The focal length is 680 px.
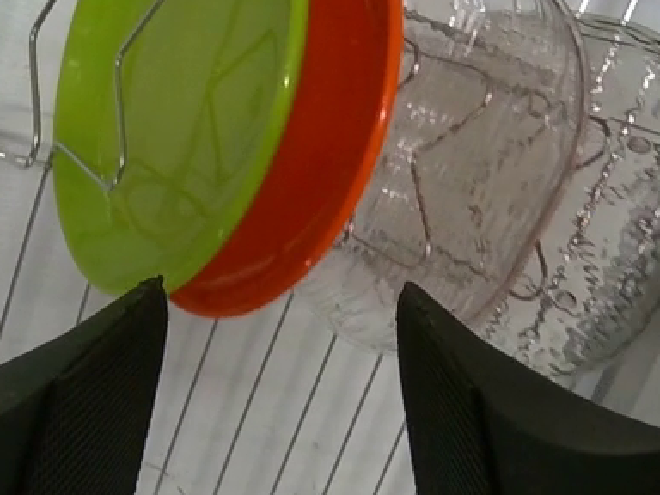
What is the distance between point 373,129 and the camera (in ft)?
0.565

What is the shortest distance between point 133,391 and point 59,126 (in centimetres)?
16.6

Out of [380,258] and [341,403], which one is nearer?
[380,258]

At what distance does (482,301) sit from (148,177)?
11.3 cm

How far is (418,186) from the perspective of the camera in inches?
10.34

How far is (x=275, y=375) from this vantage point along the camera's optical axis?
0.361 meters

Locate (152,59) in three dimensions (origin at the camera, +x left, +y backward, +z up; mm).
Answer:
(59, -217, 62)

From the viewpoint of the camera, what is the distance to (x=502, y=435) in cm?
7.1

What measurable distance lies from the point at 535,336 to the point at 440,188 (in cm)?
7.2

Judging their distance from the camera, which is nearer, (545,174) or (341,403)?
(545,174)

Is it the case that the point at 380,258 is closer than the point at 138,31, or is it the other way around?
the point at 138,31

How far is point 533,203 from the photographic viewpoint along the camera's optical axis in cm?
20.7

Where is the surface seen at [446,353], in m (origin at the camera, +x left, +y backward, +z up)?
(-0.017, -0.102, -0.016)

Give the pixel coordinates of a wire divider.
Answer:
(128, 24)

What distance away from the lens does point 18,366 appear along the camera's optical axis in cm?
9.4

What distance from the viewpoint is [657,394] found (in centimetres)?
47.6

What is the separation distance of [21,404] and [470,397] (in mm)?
55

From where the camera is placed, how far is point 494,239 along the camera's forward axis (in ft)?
0.718
